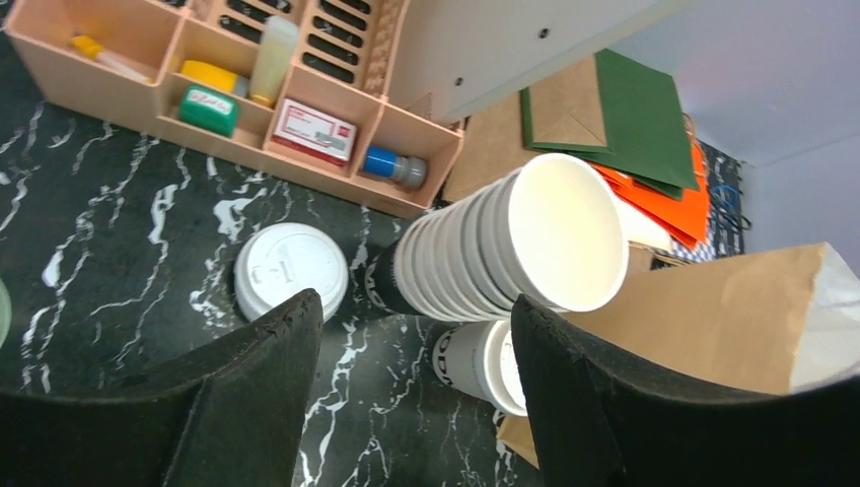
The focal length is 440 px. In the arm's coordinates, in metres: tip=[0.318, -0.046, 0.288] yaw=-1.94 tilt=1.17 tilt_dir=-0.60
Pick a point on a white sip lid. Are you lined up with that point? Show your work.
White sip lid: pixel (291, 261)
Spot straight below the gripper: (270, 333)
Error right in the picture ≈ 0.003 m
Error up in the picture ≈ 0.055 m
Picture right, in the arm's axes = (cos(yaw), sin(yaw)) = (cos(-1.94), sin(-1.94)) = (-0.361, -0.933)
Picture up, in the arm's axes = (-sin(yaw), cos(yaw)) = (0.933, -0.361)
Move = error right × picture right + error up × picture up = 0.003 × (-0.361, -0.933) + 0.055 × (0.933, -0.361) = (0.050, -0.023) m
New position = tip + move = (0.318, -0.046) + (0.050, -0.023) = (0.368, -0.069) m
Distance to move = √(0.050² + (-0.023)²) = 0.055 m
Lined up (within 0.02 m)? 0.055 ≥ 0.02, so no
